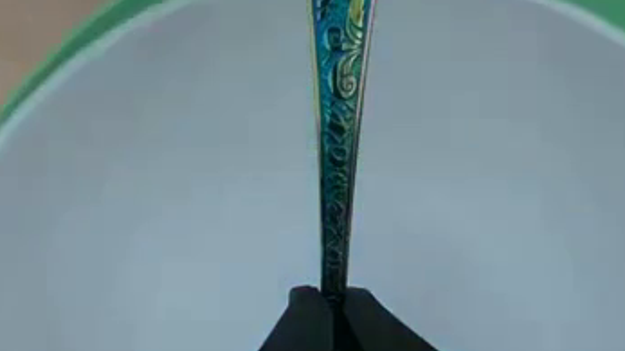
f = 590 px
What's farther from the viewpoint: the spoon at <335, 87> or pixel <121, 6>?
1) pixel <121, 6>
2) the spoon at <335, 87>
1

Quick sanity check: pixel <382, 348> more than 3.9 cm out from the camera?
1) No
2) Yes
2

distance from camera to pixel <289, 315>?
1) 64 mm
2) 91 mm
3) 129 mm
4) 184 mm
2

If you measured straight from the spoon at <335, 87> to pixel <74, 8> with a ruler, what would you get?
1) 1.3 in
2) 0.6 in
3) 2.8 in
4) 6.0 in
4

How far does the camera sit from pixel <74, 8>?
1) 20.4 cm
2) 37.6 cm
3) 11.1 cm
1

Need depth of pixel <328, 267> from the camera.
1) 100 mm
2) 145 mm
1

